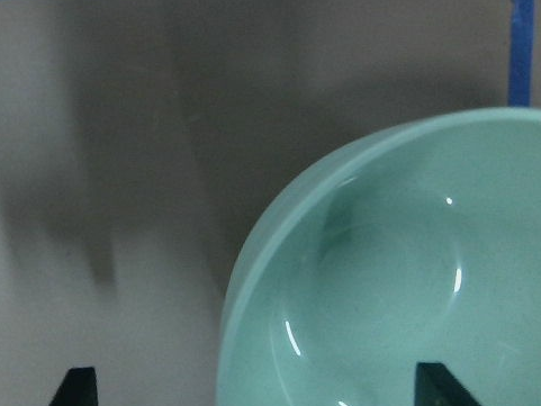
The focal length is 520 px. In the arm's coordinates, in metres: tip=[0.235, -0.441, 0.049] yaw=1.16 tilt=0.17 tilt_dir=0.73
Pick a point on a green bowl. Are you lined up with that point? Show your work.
Green bowl: at (415, 249)
Where the gripper would land: (243, 355)
Gap right in the picture ≈ 0.073 m
Gap up in the picture ≈ 0.024 m
Picture right, in the arm's axes = (cos(yaw), sin(yaw)) = (cos(1.16), sin(1.16)) = (0.399, 0.917)
Picture up, in the arm's axes = (-sin(yaw), cos(yaw)) = (-0.917, 0.399)
Move = gap right · picture right + gap up · picture up = 0.073 · (0.399, 0.917) + 0.024 · (-0.917, 0.399) = (0.007, 0.077) m
Goal = tip + move = (0.235, -0.441) + (0.007, 0.077) = (0.242, -0.364) m
Length of the move = √(0.007² + 0.077²) = 0.077 m
Lined up (within 0.02 m)? 0.077 ≥ 0.02, so no
